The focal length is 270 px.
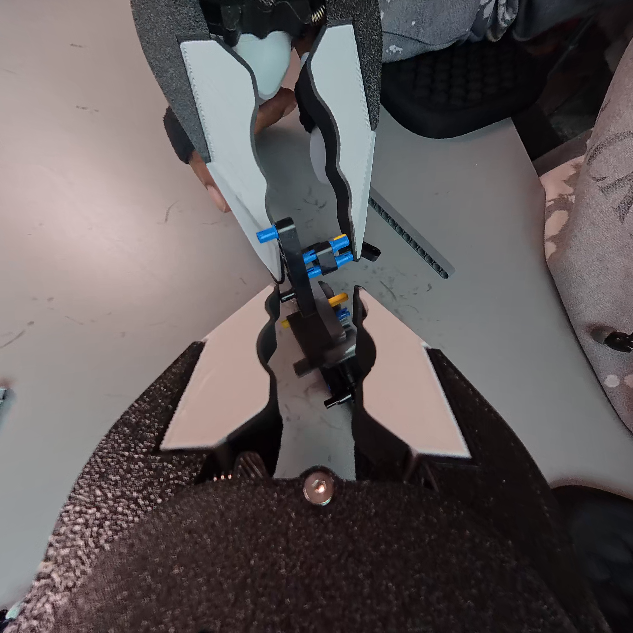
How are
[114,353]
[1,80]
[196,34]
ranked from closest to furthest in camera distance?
[196,34] < [114,353] < [1,80]

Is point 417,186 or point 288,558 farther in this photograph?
point 417,186

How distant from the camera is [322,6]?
0.368 feet

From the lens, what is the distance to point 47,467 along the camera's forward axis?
139mm

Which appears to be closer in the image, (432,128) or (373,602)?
(373,602)

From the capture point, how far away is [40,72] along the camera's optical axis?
217 mm

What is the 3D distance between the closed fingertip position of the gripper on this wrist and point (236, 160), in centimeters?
7.4

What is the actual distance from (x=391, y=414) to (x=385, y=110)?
0.947ft

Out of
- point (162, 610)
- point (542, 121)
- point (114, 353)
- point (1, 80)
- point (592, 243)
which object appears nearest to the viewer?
point (162, 610)

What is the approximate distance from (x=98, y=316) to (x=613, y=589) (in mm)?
319

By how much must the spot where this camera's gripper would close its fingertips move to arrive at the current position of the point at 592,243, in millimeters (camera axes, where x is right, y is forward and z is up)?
(191, 31, 36)

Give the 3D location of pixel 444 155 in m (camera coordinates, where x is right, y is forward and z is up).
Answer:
(0.116, 0.241, 0.146)

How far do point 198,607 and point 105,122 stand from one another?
0.299 meters

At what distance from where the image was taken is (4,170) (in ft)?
0.615

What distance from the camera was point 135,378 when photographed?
157 millimetres

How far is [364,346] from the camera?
10.2 centimetres

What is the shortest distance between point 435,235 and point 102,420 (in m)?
0.256

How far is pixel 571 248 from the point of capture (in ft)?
0.628

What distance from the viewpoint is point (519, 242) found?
22.0 cm

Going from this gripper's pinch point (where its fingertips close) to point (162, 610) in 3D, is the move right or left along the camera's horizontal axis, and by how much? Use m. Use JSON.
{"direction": "left", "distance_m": 0.022}

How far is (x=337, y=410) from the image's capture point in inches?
6.47

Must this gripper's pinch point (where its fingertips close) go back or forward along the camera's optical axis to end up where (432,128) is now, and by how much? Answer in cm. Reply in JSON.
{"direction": "forward", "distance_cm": 8.5}

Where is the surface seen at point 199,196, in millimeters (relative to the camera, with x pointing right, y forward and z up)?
(-88, 200, 90)

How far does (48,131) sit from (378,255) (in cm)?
26.7

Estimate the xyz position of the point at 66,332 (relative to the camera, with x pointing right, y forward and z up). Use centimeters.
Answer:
(-15.1, 16.0, -0.9)

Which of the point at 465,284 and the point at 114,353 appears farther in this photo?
the point at 465,284

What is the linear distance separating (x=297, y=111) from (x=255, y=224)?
172mm
